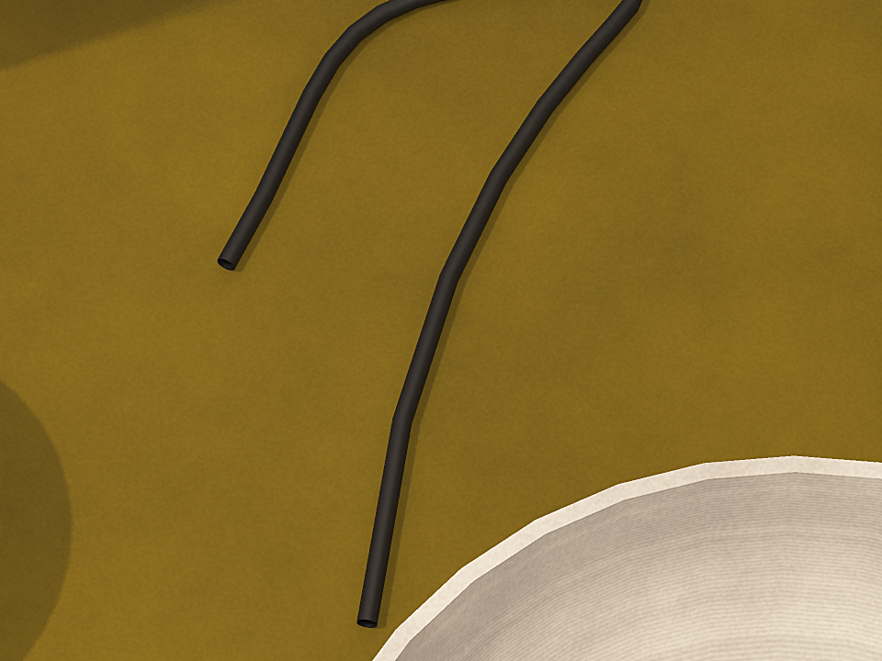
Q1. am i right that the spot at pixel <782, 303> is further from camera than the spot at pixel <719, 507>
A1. Yes.

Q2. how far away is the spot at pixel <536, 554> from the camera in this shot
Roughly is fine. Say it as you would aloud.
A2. Forty-six centimetres.

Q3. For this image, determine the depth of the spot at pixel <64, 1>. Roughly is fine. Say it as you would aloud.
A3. Fifty-seven centimetres.

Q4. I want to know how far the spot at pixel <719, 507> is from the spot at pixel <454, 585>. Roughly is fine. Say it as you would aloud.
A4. Five centimetres.

